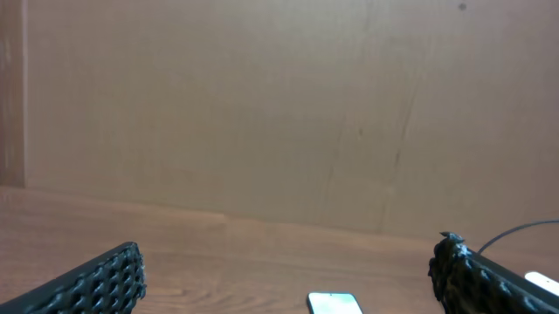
Input: The surface at (x=64, y=253) is less than 40 in from camera, true? Answer yes or no.
Output: Yes
Input: The plain brown board seen at (x=261, y=104) is how far from the camera, in inches?
Output: 23.8
Input: depth of the surface at (x=86, y=176) relative to the surface at (x=76, y=238), how much more
Give it in inches.
Output: 5.6
